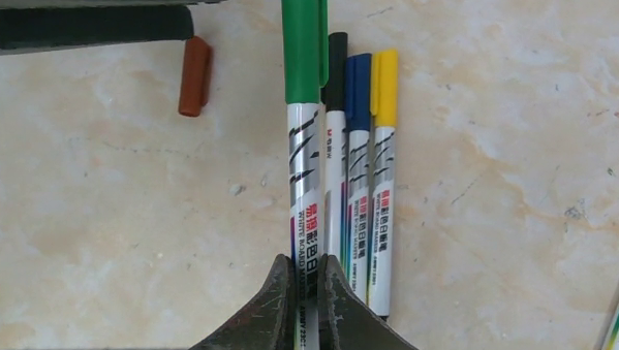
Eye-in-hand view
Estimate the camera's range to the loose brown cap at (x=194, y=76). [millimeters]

236 mm

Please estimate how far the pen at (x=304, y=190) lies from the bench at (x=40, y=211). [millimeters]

176 mm

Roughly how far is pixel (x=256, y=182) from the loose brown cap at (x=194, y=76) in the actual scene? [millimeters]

63 mm

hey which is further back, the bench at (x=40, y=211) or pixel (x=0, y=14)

the bench at (x=40, y=211)

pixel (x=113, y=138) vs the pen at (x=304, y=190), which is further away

pixel (x=113, y=138)

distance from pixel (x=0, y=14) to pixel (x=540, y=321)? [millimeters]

263 mm

